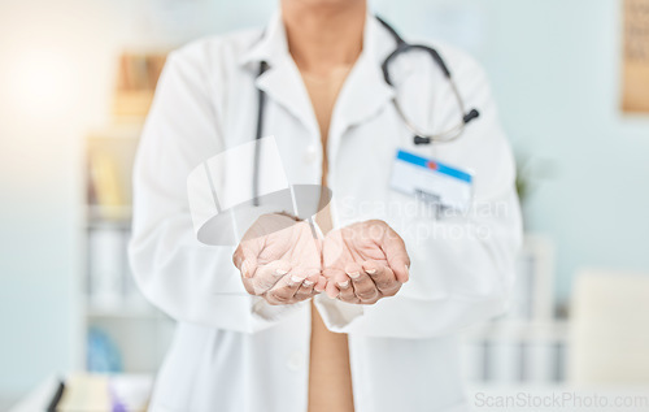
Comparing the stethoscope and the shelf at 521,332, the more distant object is the shelf.
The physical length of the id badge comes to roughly 9 centimeters.
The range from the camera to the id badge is 119 centimeters.
